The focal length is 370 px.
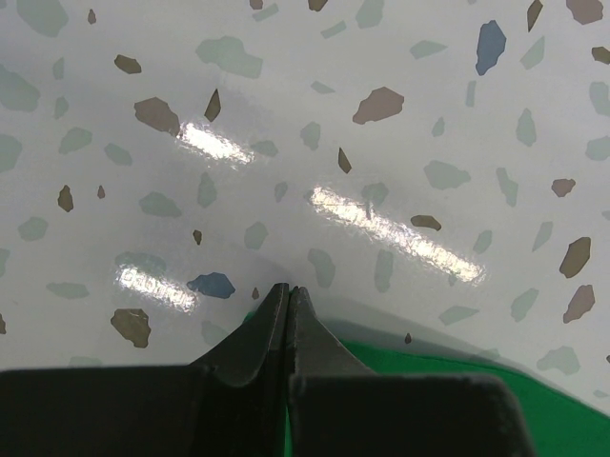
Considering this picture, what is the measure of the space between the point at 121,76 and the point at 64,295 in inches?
3.68

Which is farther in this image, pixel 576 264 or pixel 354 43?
pixel 576 264

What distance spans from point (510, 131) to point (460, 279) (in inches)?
2.69

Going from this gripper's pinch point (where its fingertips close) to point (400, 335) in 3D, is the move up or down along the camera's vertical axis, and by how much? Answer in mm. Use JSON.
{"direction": "down", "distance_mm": 23}

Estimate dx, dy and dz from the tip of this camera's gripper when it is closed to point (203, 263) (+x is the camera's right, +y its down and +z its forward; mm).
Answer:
(-38, -11, 9)

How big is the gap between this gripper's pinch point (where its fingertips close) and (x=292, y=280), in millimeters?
14

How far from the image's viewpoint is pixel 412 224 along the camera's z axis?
0.163 m

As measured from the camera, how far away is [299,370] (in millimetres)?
70

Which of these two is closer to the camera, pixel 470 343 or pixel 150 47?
pixel 150 47

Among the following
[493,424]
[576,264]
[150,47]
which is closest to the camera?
[493,424]

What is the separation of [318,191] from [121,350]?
110 mm

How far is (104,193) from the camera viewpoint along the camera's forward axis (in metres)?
0.151

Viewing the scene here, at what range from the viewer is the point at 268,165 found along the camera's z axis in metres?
0.154

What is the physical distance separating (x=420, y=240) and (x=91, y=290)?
0.469 ft

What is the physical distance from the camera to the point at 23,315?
15.4 cm

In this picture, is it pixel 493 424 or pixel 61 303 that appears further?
pixel 61 303

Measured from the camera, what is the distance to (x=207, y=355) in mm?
81

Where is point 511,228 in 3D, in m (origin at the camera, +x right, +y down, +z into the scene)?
(0.090, -0.001, 0.167)

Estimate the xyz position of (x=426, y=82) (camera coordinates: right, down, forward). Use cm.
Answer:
(4.8, -6.3, 15.5)

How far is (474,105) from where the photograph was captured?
158 millimetres

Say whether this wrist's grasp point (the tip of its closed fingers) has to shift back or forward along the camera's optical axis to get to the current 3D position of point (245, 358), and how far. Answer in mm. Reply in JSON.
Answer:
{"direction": "back", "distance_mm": 71}

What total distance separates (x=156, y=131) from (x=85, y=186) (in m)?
0.037

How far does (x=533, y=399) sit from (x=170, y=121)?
8.25 inches

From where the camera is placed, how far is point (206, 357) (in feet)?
0.260

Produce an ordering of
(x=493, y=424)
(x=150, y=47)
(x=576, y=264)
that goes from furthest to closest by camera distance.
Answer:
(x=576, y=264) → (x=150, y=47) → (x=493, y=424)

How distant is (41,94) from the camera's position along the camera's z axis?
14.4 centimetres

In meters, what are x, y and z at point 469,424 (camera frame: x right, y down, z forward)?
(0.013, 0.016, 0.030)
